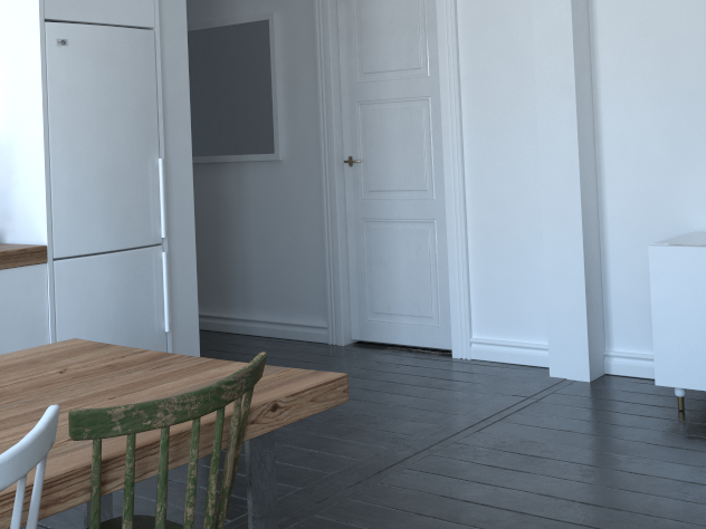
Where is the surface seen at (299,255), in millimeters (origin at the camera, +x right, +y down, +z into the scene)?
(-335, -67, 6350)

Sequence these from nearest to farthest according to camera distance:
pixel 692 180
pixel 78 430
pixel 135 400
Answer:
1. pixel 78 430
2. pixel 135 400
3. pixel 692 180

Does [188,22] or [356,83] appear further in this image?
[188,22]

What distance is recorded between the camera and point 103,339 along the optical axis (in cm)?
438

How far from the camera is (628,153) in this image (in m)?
4.86

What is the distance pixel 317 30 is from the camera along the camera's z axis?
6000mm

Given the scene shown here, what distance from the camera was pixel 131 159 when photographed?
174 inches

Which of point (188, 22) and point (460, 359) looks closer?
point (460, 359)

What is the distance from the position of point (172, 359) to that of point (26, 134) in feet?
6.50

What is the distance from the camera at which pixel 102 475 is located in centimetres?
180

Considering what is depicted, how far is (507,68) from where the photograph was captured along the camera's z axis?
17.1 feet

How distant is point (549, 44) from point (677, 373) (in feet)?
5.63

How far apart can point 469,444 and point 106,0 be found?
2.45 metres

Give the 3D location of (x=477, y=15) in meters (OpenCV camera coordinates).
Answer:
(0.69, -1.38, 5.30)

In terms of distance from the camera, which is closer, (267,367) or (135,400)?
(135,400)

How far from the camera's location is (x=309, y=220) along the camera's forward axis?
6261 millimetres

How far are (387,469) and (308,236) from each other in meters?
2.62

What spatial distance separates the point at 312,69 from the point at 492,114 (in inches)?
52.9

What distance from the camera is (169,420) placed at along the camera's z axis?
1801 millimetres

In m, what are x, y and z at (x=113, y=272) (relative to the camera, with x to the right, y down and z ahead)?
(-1.03, 0.03, 4.39)

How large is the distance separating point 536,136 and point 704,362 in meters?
1.55

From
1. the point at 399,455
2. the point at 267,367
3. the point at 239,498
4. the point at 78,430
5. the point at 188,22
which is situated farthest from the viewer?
the point at 188,22

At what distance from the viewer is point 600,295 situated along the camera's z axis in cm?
504
